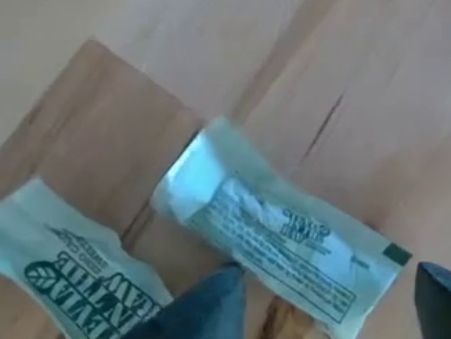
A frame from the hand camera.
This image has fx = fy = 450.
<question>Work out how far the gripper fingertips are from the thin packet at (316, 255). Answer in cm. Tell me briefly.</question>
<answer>The gap is 0.9 cm.</answer>
